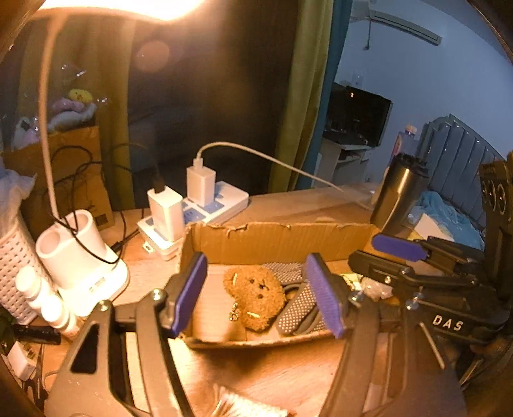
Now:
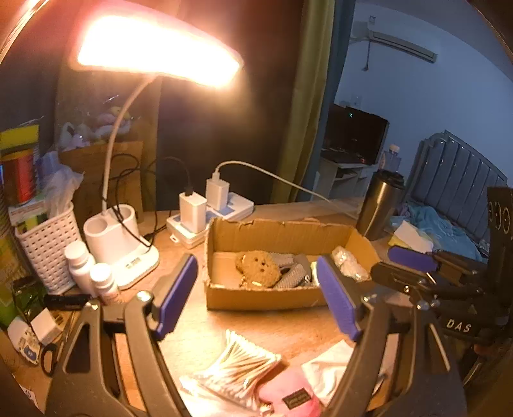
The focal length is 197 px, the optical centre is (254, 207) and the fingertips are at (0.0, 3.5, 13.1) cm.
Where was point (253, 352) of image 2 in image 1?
[250, 413]
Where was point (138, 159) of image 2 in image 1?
[91, 151]
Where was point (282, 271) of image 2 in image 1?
[287, 291]
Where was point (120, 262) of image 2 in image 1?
[82, 285]
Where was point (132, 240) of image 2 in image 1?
[91, 257]
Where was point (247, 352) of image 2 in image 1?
[242, 414]
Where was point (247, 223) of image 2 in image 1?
[238, 228]
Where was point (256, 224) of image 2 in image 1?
[250, 229]
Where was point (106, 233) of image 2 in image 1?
[59, 252]
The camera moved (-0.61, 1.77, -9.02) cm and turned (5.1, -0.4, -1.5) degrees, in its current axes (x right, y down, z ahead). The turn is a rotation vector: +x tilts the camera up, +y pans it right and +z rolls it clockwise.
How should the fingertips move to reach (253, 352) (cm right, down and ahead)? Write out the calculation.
In image 1: (250, 413)
Lens distortion: too large to triangulate
Estimated depth ≈ 16.3 cm
Right of the camera ≈ -0.2 cm
Down from the camera ≈ 15.0 cm
From the fingertips = (right, down, depth) − fingertips = (-0.2, 15.0, 16.3) − (0.0, 3.5, 13.1) = (-0.2, 11.5, 3.2) cm
Between the fingers? no
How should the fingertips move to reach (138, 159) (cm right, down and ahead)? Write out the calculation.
In image 1: (91, 151)
Lens distortion: too large to triangulate
Estimated depth ≈ 24.8 cm
Right of the camera ≈ -17.3 cm
Down from the camera ≈ -7.1 cm
From the fingertips = (right, down, depth) − fingertips = (-17.3, -7.1, 24.8) − (0.0, 3.5, 13.1) = (-17.3, -10.6, 11.7) cm
Between the fingers? no
